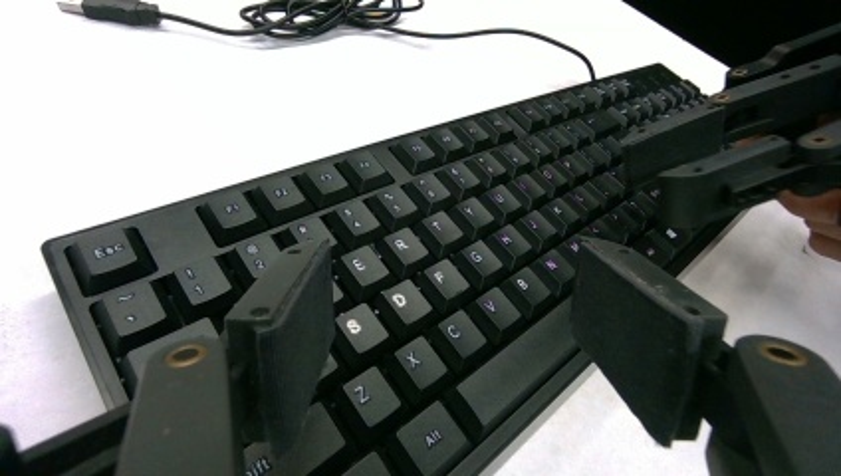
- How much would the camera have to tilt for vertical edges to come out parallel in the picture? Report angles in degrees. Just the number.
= 48
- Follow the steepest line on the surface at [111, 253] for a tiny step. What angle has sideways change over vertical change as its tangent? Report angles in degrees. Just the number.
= 89
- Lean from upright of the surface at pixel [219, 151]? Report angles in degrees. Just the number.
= 90
